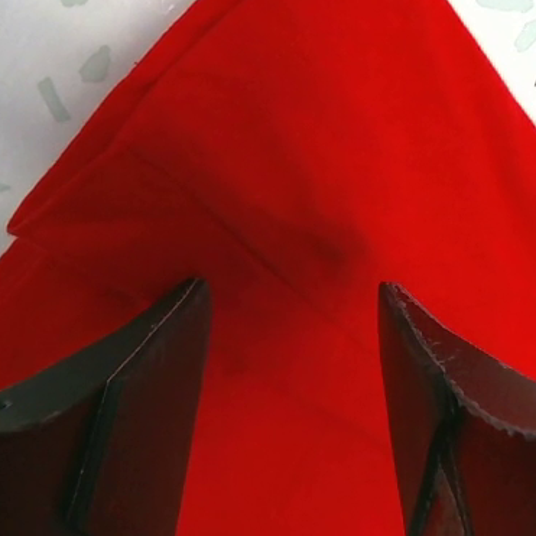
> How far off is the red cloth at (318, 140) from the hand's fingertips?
4.1 cm
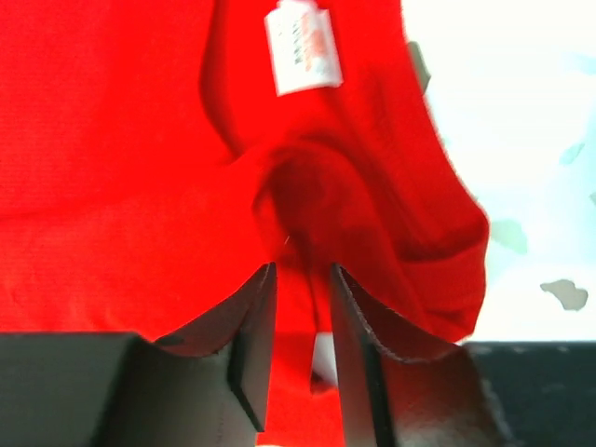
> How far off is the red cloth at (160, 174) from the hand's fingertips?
7.6 cm
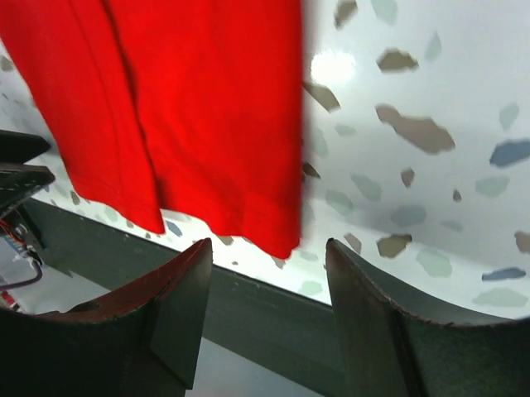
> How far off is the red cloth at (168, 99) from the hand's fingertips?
8.9 cm
